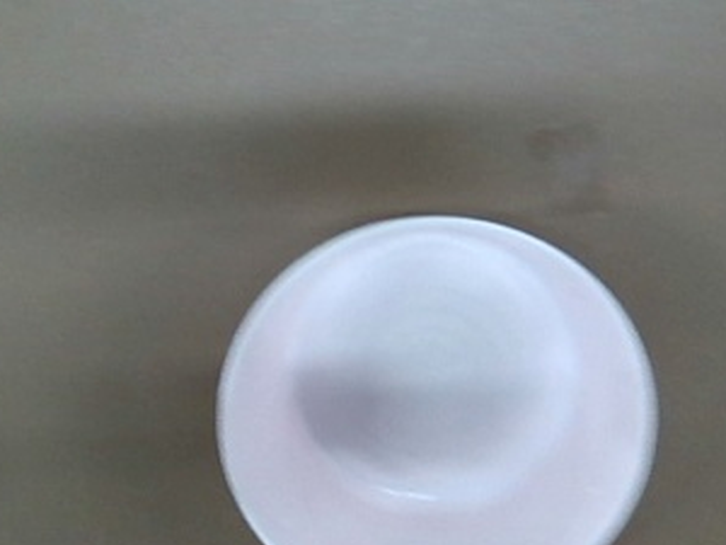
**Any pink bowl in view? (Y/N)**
Y

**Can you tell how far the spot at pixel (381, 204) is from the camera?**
About 29.5 centimetres

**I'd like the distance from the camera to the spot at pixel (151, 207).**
About 29.5 centimetres

